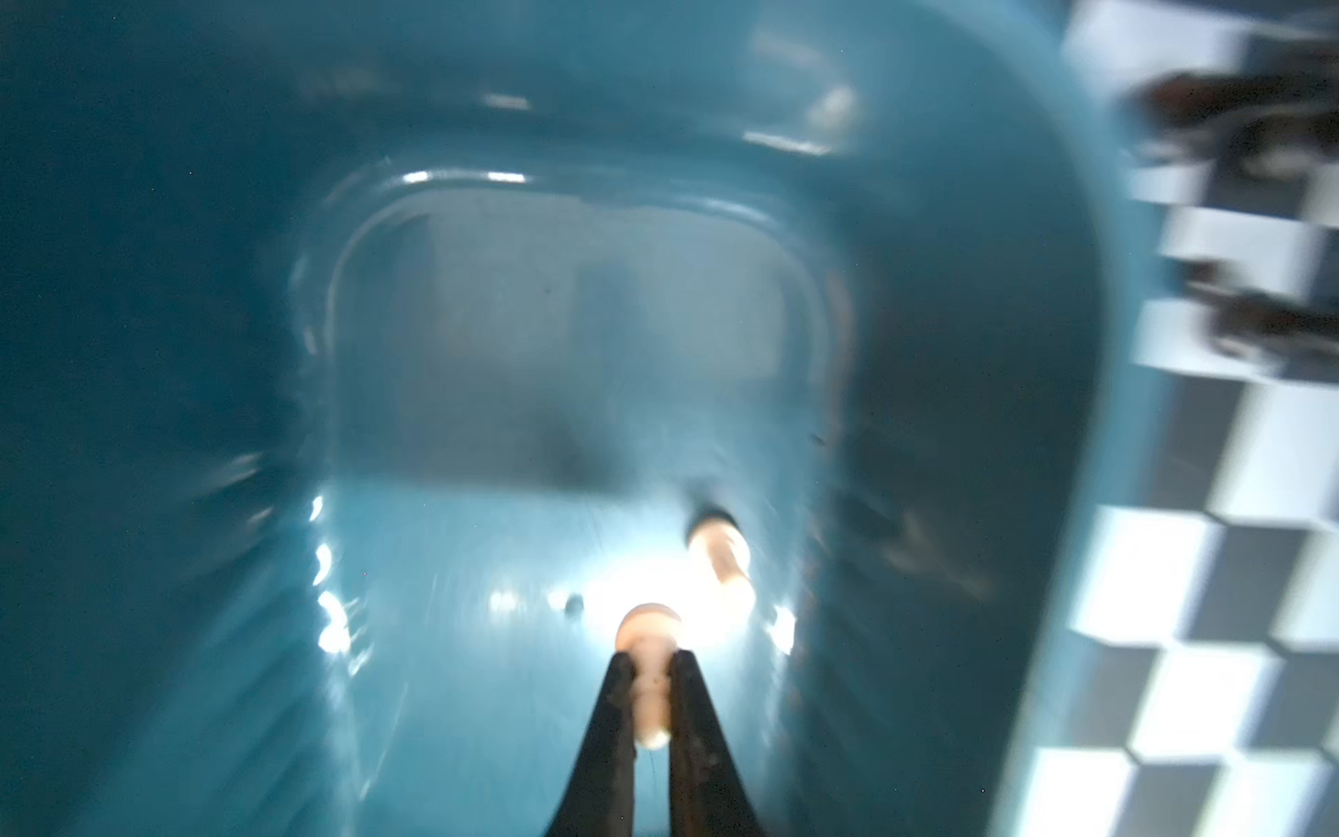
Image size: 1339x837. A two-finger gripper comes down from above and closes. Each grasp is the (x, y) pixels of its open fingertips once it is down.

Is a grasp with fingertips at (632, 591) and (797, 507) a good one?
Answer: No

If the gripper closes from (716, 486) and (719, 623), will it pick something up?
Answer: Yes

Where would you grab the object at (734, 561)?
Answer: [[705, 502], [729, 608]]

